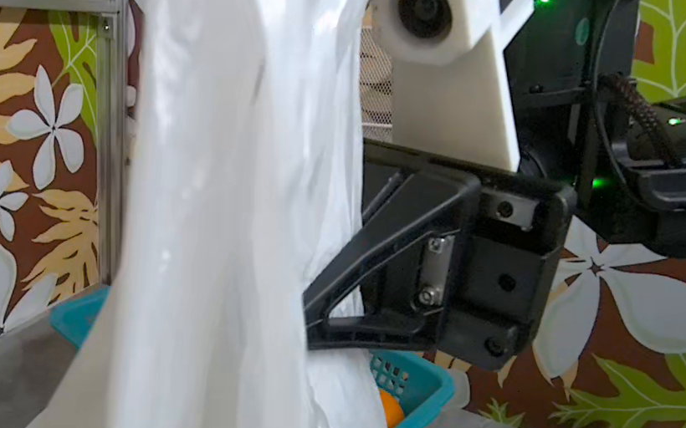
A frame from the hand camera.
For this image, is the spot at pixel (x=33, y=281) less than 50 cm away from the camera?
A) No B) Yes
A)
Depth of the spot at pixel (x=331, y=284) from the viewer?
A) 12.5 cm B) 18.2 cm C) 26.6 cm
B)
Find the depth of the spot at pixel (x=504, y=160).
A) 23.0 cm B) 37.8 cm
A)
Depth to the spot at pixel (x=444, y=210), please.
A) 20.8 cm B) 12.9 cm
A)
